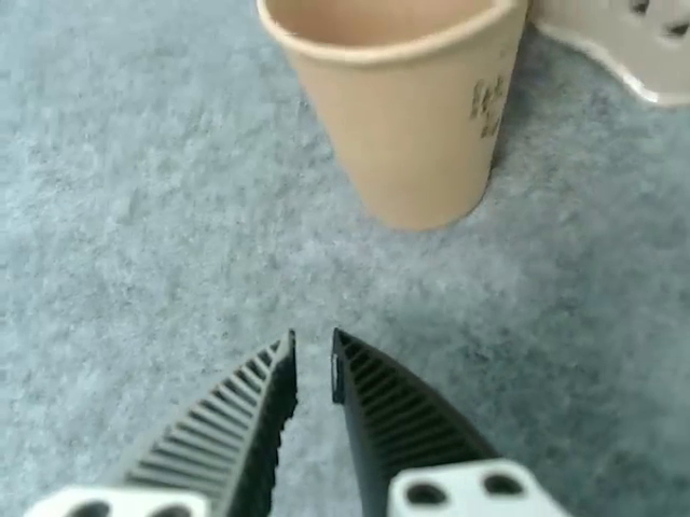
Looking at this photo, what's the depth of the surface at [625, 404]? 5.9 in.
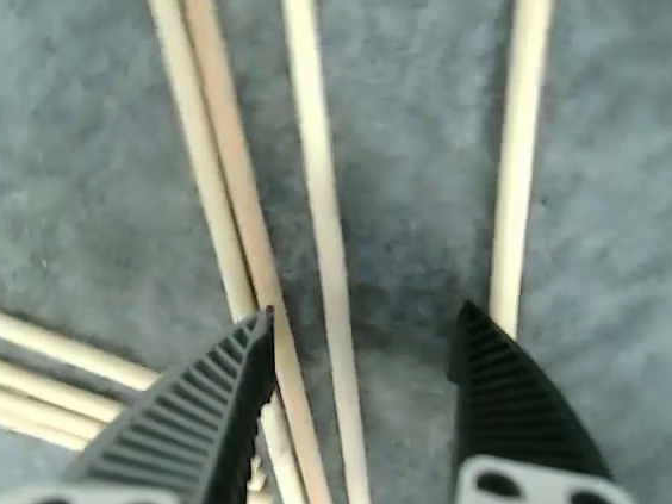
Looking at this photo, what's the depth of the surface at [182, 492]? 3.1 in.
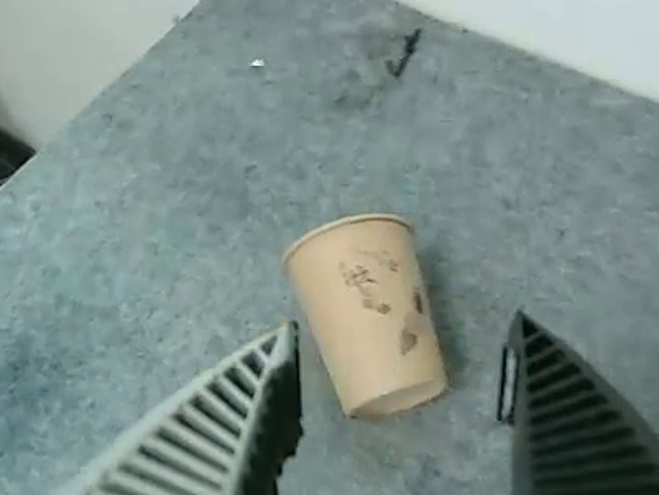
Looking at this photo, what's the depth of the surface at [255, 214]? 16.4 in.
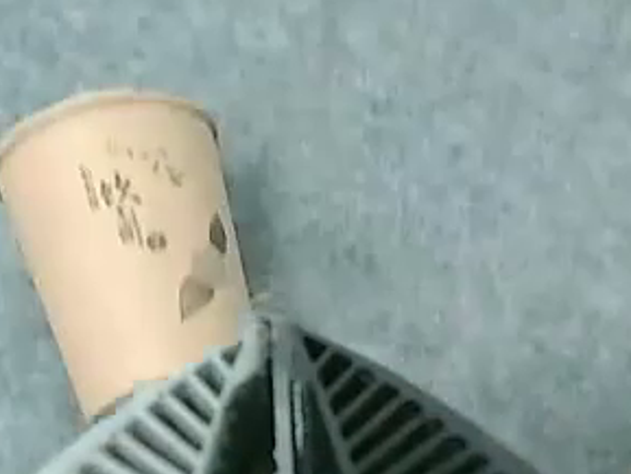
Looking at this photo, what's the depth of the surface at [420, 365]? 13.6 in.
